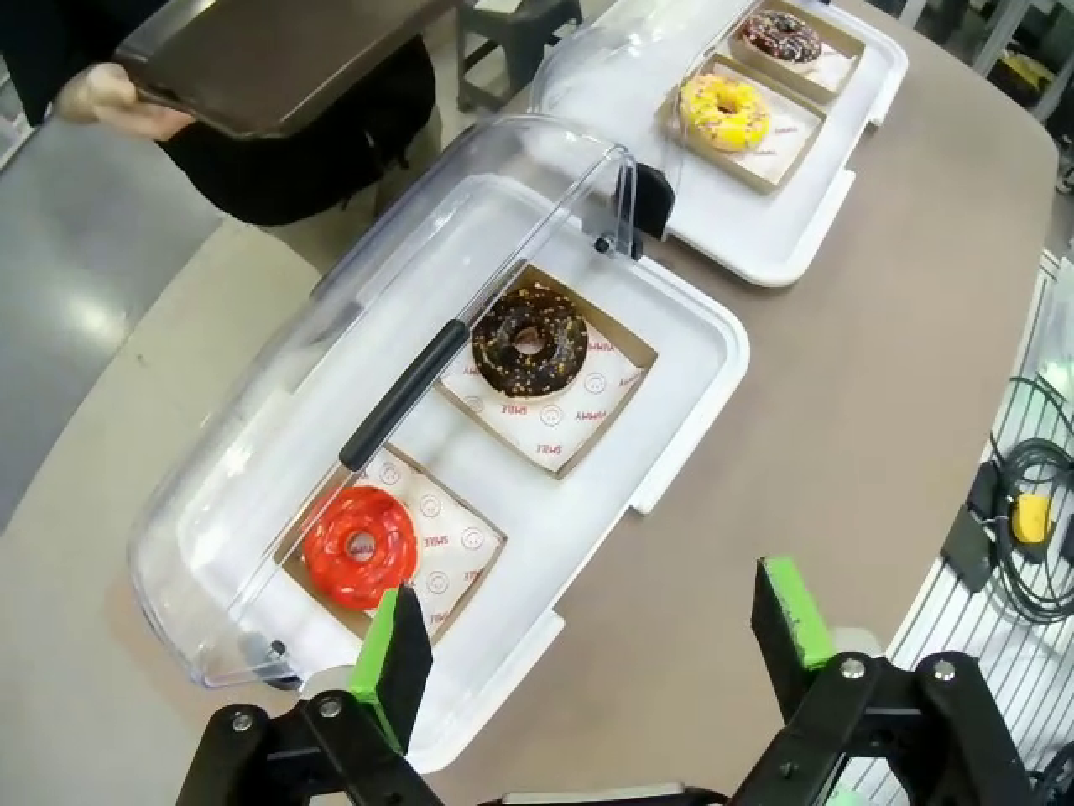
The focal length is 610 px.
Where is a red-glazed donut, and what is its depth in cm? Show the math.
Pixel: (359, 549)
Edge pixels: (360, 487), (360, 608)
Apparent span = 608 - 487 = 121 px
Actual span ≈ 9.3 cm
Depth = focal length × actual span / apparent span = 610 × 9.3 / 121 = 46.9 cm
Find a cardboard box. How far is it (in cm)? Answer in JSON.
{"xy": [823, 83], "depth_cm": 56.1}
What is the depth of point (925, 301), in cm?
50.6
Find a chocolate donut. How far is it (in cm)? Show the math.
Pixel: (531, 343)
Edge pixels: (490, 385), (571, 304)
Apparent span = √((571 - 490)² + (385 - 304)²) = 115 px
Actual span ≈ 9.1 cm
Depth = focal length × actual span / apparent span = 610 × 9.1 / 115 = 48.3 cm
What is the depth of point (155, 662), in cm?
45.2
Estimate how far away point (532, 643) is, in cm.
42.7
